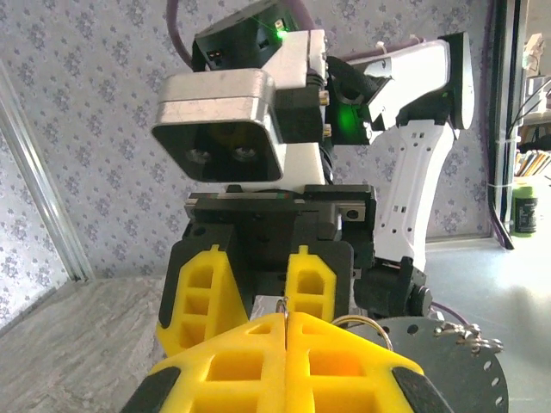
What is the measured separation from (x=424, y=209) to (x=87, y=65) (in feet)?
2.389

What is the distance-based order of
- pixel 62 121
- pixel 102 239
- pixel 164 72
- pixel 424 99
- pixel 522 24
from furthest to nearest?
pixel 102 239, pixel 62 121, pixel 164 72, pixel 522 24, pixel 424 99

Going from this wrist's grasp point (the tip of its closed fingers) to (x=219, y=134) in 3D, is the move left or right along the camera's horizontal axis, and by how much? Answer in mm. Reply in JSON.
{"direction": "left", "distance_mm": 21}

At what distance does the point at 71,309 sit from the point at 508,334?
31.86 inches

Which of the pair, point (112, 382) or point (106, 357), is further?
point (106, 357)

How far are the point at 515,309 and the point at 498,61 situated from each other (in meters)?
0.416

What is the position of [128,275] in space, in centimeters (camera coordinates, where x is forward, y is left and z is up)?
(90.9, 40.8, -18.5)

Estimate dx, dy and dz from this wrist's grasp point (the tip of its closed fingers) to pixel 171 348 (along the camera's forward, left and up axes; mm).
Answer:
(37, 43, -20)

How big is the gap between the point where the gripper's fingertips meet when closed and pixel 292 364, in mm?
29

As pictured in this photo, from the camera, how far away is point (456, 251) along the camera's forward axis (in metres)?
0.677

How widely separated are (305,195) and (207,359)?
0.380ft

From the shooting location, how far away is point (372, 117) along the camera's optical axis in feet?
0.805

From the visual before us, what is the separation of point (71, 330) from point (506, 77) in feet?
3.047

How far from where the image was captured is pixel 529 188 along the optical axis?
2.116 ft

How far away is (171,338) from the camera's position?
13.2 centimetres

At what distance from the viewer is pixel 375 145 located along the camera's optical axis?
2.223 ft

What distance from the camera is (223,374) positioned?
7.2cm

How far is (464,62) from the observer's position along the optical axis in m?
0.402

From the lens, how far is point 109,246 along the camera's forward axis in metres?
0.885

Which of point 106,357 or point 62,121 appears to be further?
point 62,121

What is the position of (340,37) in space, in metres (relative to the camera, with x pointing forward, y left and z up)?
(0.624, -0.113, 0.316)

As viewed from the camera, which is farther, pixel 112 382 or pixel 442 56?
pixel 112 382

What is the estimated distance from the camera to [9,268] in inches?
29.19

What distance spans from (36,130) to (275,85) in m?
0.890

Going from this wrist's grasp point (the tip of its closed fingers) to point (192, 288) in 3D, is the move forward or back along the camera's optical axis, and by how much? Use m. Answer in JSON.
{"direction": "forward", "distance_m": 0.048}

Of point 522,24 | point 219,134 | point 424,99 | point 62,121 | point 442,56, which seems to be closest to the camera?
point 219,134

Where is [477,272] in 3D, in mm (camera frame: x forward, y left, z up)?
(604, -356, -118)
